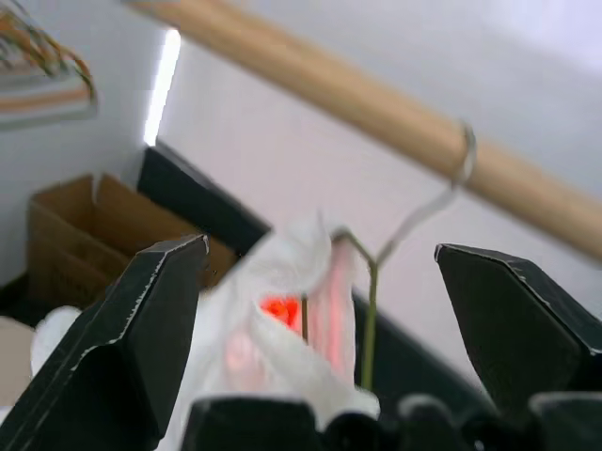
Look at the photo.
> which is nearer, the spot at (467,303) or the spot at (576,336)
the spot at (576,336)
> From the camera, how far is the spot at (185,435)?
48 millimetres
> Estimate, in the real 3D scene, the distance from the spot at (142,265) to the spot at (467,303).
75 millimetres
> What distance is there between the spot at (182,362) and the spot at (118,303)?
22 millimetres
